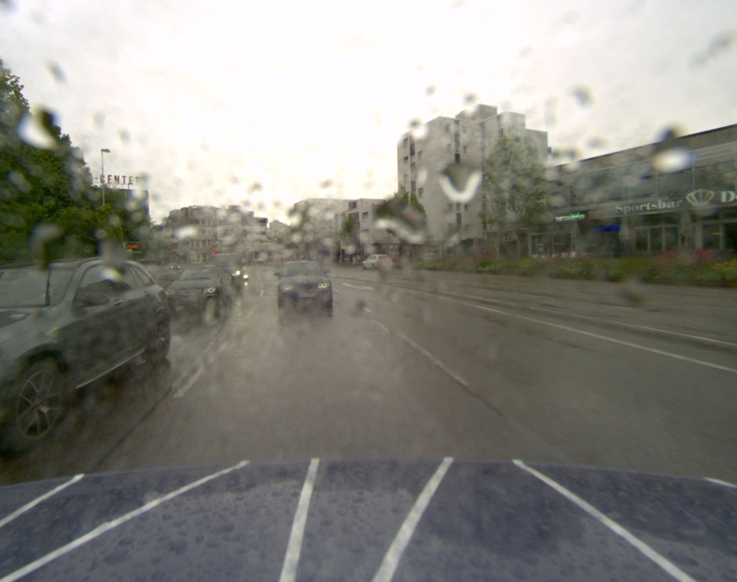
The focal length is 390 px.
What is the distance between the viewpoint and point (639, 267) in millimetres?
16820

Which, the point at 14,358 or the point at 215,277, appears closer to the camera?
the point at 14,358

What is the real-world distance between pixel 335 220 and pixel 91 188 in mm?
43273

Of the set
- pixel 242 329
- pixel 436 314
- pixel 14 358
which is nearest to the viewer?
pixel 14 358

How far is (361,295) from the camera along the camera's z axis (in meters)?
15.7

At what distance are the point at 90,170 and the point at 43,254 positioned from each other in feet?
111

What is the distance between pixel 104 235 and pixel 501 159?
27.6 m

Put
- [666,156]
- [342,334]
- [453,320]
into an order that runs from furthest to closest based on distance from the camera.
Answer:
[666,156] > [453,320] > [342,334]

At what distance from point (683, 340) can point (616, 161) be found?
2739cm

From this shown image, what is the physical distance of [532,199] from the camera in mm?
32939

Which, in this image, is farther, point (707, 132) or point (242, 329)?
point (707, 132)

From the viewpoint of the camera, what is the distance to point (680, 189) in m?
27.1

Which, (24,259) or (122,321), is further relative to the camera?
(24,259)

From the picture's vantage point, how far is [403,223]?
4710 centimetres

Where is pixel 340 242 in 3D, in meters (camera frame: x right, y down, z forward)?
(-4.52, -7.54, 59.75)

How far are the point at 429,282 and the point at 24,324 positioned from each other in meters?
18.8

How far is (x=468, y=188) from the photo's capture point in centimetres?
5743

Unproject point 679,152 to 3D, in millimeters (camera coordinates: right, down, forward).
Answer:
(19143, -8770, 26913)

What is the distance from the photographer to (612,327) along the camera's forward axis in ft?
28.0

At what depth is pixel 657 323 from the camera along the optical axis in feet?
29.5

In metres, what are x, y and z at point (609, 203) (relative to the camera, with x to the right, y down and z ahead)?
(17.06, -6.46, 30.55)

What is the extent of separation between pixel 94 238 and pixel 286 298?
25.0 feet

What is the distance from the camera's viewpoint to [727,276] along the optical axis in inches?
561
